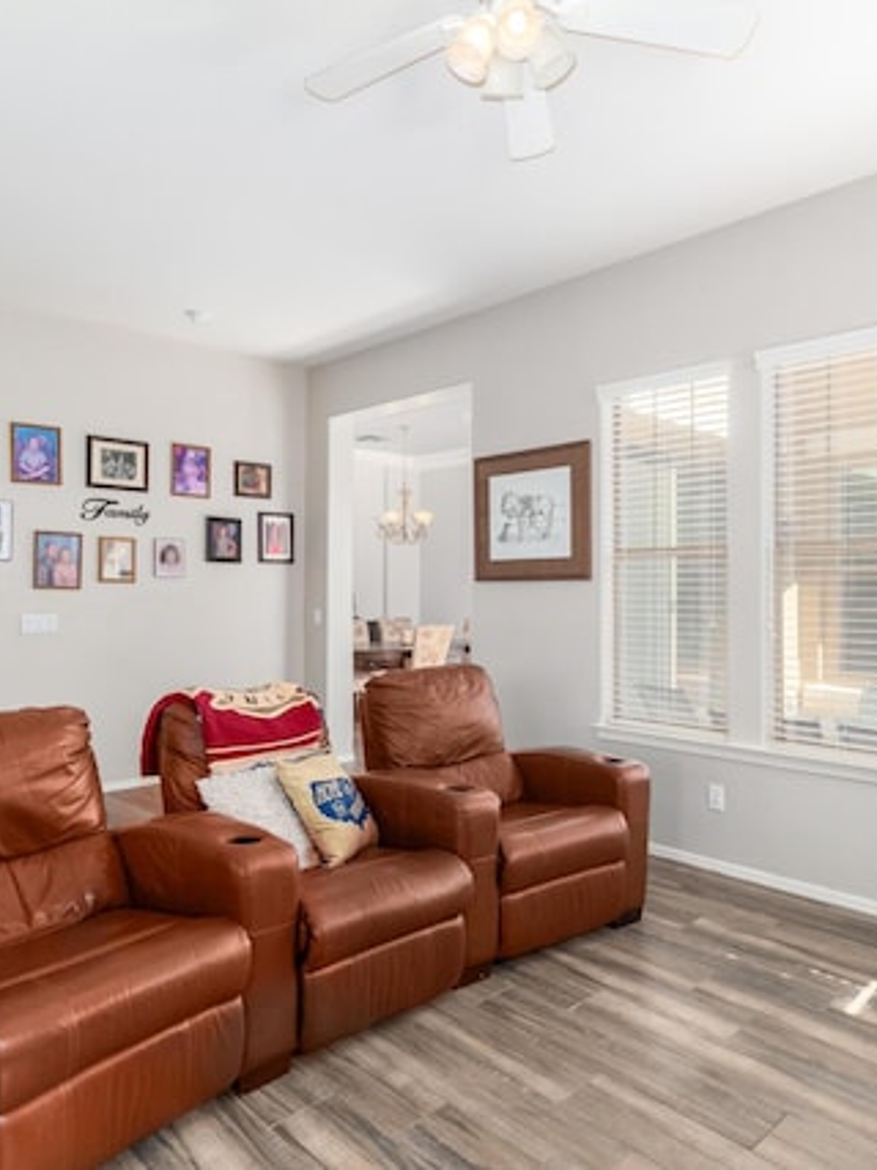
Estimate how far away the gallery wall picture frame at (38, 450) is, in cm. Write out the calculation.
Edges: (35, 423), (35, 485)
Real span ~ 36.2 cm
Span in the image = 485 - 423 = 62 px
Focal length ~ 880 px
Depth = focal length * real span / span in the image = 880 * 36.2 / 62 = 513.8 cm
